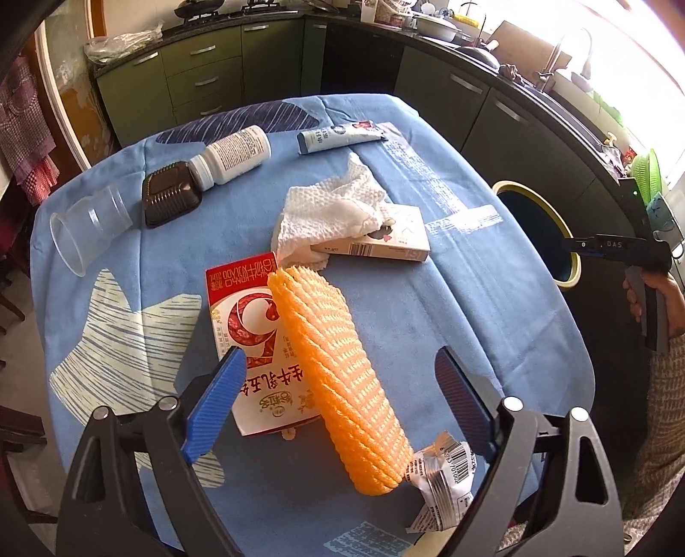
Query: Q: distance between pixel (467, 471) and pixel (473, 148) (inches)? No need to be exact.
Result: 36 inches
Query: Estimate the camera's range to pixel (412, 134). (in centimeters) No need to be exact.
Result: 33 centimeters
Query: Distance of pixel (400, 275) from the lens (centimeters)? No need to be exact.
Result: 22 centimeters
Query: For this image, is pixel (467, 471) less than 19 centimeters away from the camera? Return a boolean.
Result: true
